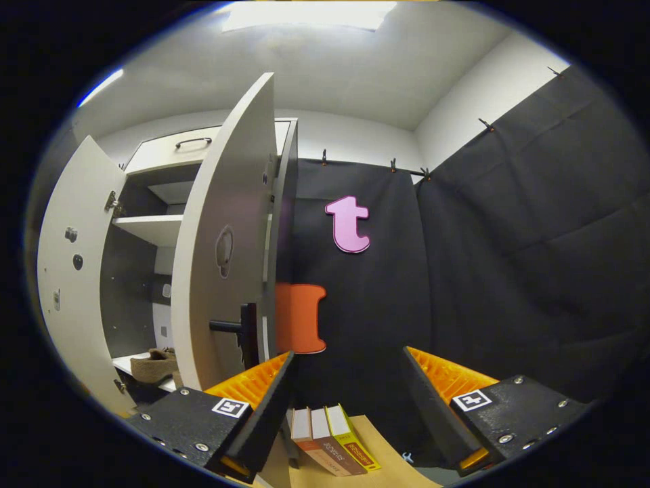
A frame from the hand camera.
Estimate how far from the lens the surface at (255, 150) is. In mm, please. About 261 mm.
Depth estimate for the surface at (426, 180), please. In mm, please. The surface at (426, 180) sits about 994 mm away.
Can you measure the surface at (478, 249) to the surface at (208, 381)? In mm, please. Around 823 mm.
